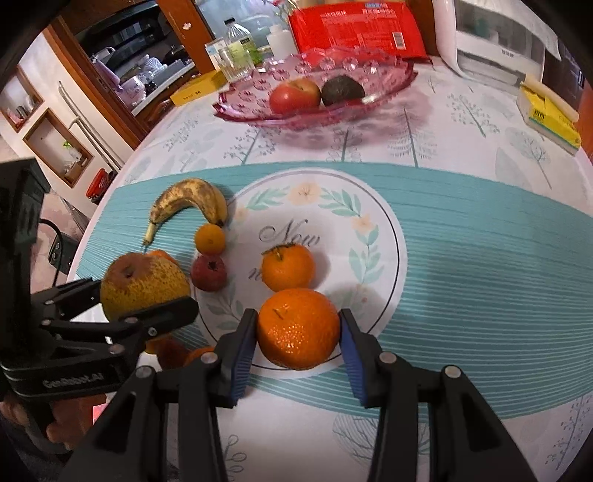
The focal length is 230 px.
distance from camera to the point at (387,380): 6.8 cm.
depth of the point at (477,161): 18.3 cm.
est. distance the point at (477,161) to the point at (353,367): 26.1 cm.
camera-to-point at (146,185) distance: 34.6 cm.
